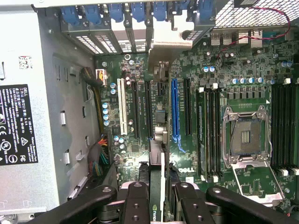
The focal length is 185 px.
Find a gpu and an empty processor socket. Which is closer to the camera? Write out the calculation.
Gpu: at (161, 171), depth: about 12.8 cm
Empty processor socket: at (247, 136), depth: about 30.7 cm
Comparison: 12.8 < 30.7
Answer: gpu
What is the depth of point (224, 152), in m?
0.308
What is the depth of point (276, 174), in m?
0.310
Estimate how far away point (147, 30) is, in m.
0.194
